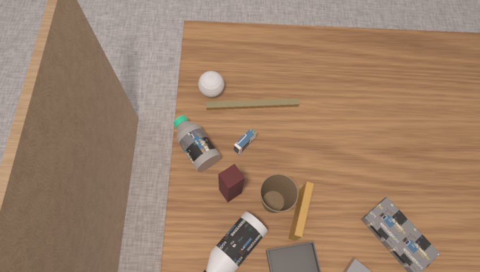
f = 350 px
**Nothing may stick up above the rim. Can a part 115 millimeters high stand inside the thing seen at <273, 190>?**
no

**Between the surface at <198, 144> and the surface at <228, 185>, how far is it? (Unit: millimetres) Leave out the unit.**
126

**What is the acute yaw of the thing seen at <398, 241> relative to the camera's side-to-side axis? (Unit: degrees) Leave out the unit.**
51

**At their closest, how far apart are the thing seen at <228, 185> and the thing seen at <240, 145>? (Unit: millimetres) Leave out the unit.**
56

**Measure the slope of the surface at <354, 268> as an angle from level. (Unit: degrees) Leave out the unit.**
0

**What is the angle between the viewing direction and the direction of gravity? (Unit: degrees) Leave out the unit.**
22

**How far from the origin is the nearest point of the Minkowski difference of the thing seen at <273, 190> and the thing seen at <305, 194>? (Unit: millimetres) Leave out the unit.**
13

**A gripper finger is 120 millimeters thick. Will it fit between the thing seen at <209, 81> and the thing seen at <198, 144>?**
no

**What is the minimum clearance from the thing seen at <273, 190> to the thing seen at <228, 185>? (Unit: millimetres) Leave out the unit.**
31

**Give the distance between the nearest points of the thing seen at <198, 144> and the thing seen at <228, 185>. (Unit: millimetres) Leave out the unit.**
50

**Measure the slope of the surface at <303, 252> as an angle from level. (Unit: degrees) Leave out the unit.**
0

